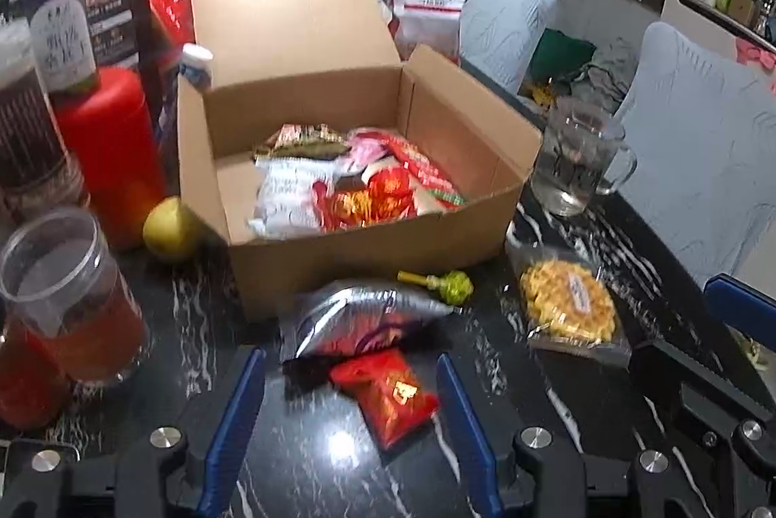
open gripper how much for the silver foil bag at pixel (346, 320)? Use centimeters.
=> 5.0 centimeters
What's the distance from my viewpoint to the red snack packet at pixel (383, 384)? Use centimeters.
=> 25.4 centimeters
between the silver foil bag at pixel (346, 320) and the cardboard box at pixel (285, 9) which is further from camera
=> the cardboard box
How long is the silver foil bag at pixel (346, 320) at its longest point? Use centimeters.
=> 12.4 centimeters
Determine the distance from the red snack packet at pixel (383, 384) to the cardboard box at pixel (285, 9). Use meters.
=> 0.422 meters
